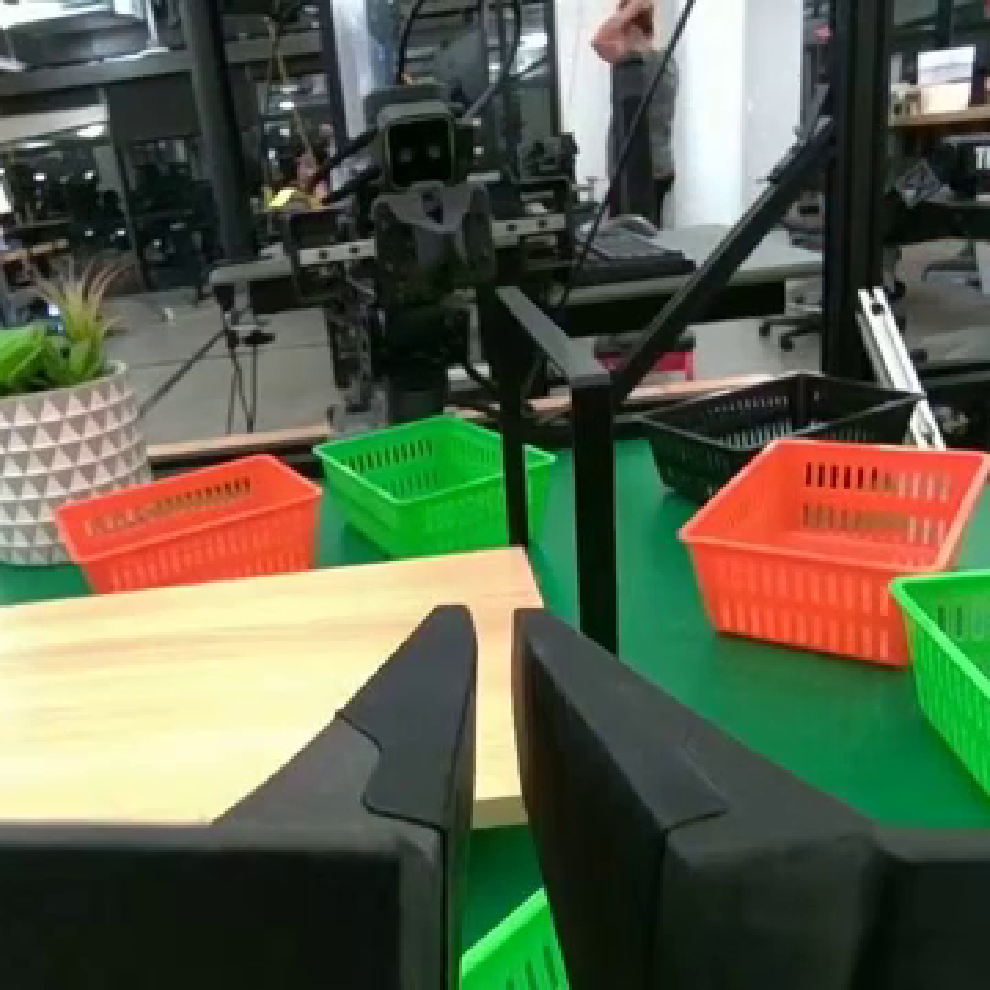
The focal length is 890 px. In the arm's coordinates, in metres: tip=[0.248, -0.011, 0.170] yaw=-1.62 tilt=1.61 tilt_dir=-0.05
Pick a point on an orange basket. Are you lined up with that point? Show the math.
Orange basket: at (171, 540)
Going straight down, the gripper lands: below the picture
Offset right in the picture ≈ -0.163 m
Offset up in the picture ≈ 0.389 m
Picture right, in the arm's axes = (cos(yaw), sin(yaw)) = (cos(-1.62), sin(-1.62)) = (-0.049, -0.999)
Picture up, in the arm's axes = (-sin(yaw), cos(yaw)) = (0.999, -0.049)
Move = offset right · picture right + offset up · picture up = -0.163 · (-0.049, -0.999) + 0.389 · (0.999, -0.049) = (0.397, 0.144) m
New position = tip + move = (0.248, -0.011) + (0.397, 0.144) = (0.645, 0.133) m
Distance to move = √(0.397² + 0.144²) = 0.422 m
Lined up (within 0.02 m)? 0.422 ≥ 0.02, so no
